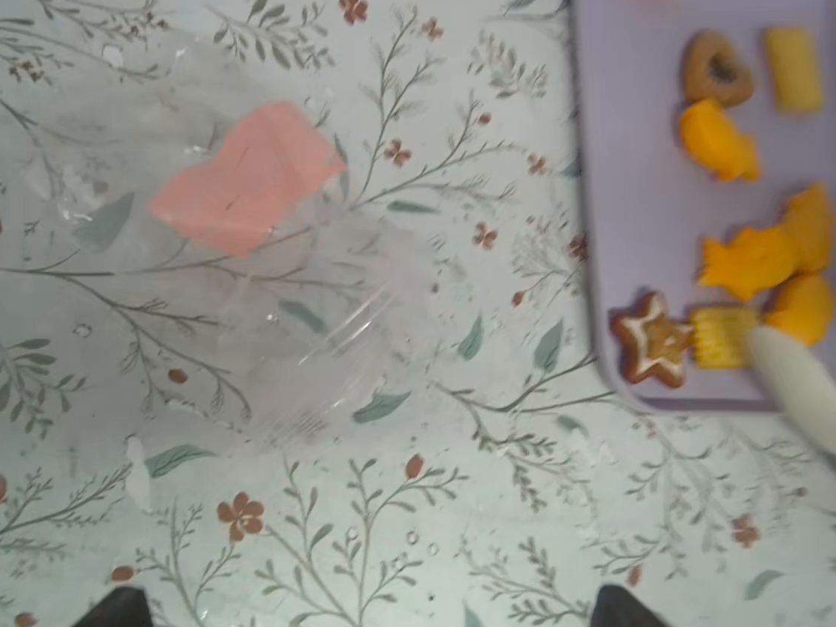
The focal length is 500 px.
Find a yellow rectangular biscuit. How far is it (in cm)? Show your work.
Location: (790, 47)
Endpoints: (786, 27), (802, 112)
Apparent size = √((802 − 786)² + (112 − 27)²) = 86 px
Real size ≈ 5.6 cm
Depth = focal length × real size ÷ apparent size = 500 × 5.6 ÷ 86 = 32.6 cm
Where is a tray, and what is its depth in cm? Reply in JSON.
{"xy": [656, 203], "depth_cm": 29.4}
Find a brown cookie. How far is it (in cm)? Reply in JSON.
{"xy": [716, 69], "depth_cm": 31.5}
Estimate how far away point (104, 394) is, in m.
0.212
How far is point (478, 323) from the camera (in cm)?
25.7
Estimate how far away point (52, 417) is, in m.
0.207
